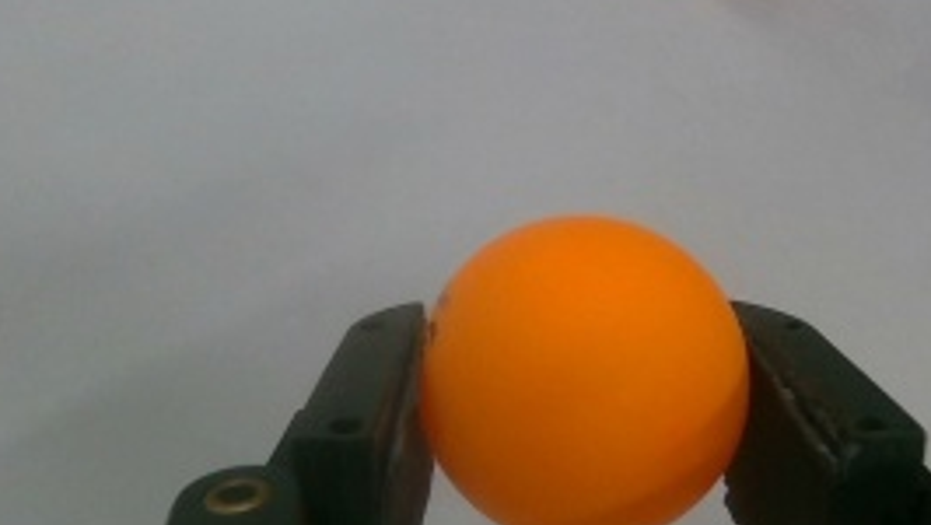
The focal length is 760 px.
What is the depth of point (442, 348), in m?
0.086
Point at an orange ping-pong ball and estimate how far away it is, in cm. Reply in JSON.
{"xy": [586, 355], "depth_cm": 7.1}
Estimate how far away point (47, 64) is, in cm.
20.9
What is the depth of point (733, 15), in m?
0.308
